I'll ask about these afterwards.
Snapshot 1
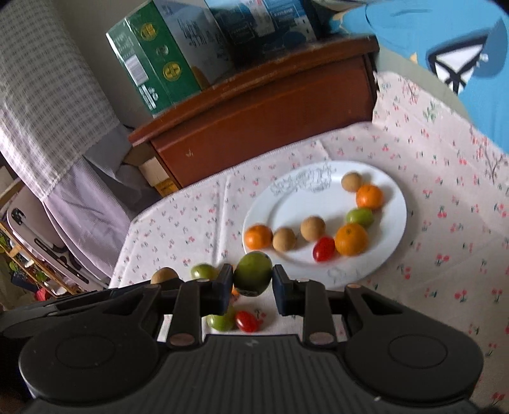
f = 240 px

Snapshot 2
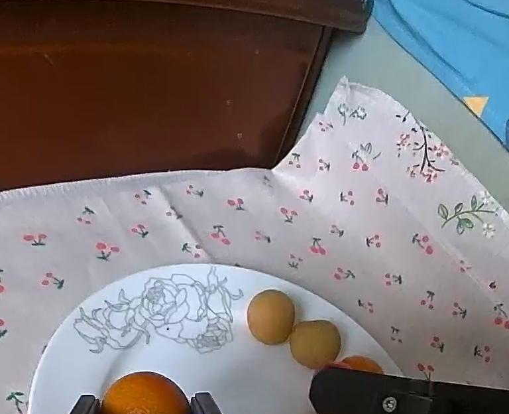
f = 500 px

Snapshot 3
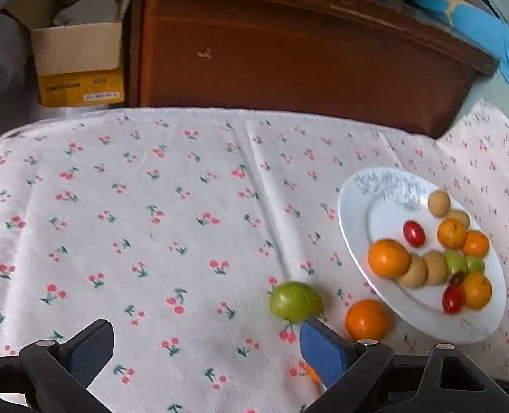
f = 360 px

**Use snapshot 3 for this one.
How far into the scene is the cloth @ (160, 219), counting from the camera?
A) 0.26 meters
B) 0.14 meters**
A

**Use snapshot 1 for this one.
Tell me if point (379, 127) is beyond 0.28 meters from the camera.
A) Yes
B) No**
A

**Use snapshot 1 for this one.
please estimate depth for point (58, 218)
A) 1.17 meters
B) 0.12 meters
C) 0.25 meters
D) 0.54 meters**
D

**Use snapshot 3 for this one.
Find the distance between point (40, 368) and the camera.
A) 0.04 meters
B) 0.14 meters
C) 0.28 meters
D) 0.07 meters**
D

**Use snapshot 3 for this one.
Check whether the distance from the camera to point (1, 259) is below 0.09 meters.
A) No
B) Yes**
A

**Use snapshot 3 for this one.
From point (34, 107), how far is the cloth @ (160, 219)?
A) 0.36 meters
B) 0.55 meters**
A

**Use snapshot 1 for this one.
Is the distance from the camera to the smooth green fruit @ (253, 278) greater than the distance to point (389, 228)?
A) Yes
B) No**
B

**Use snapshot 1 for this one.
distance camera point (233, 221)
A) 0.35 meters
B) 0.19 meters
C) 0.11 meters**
A

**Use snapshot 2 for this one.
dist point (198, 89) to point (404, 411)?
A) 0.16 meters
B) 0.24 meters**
B

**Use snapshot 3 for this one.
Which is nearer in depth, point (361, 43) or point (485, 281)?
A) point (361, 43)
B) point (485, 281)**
B

